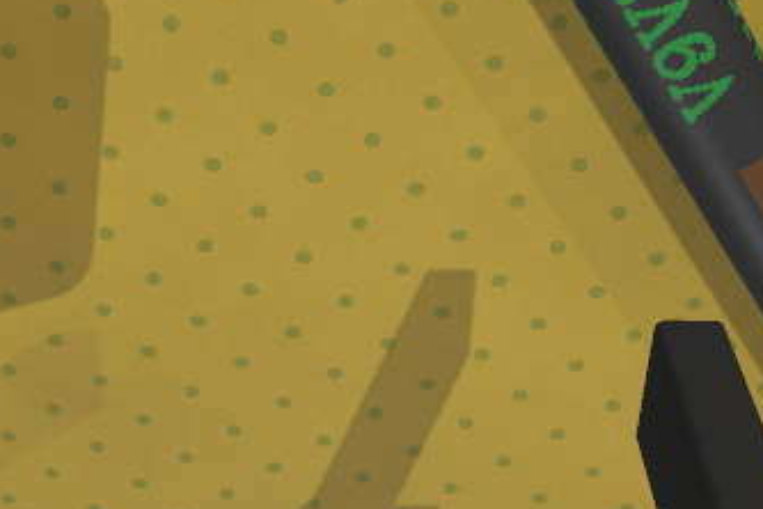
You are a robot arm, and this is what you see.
Query: Before grasping the marker, should you move the gripper right?
Result: yes
Query: How much more must the gripper move forward for its fingers to be level with the marker?
Result: approximately 4.0 cm
Query: With 8.2 cm more along my pointing direction, would I still be short of the surface at [319, 283]?
Result: no
